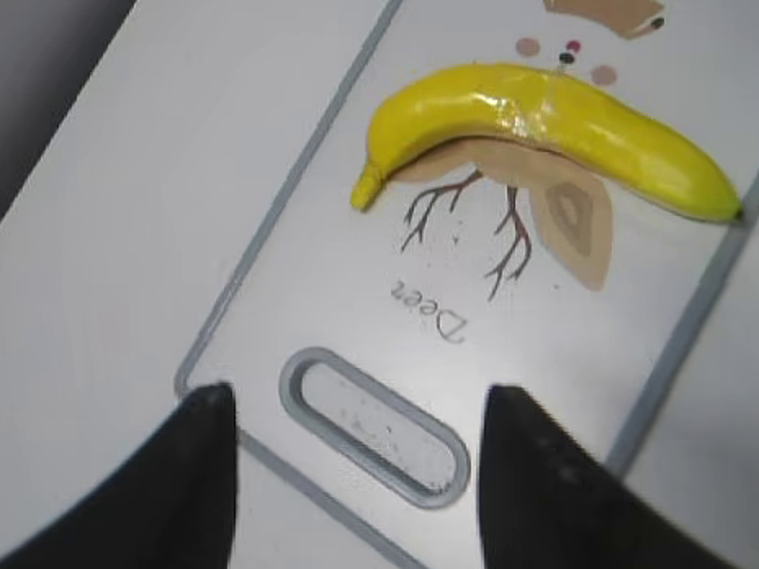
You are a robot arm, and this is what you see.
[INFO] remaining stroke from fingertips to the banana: 280mm
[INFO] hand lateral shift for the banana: 93mm to the right
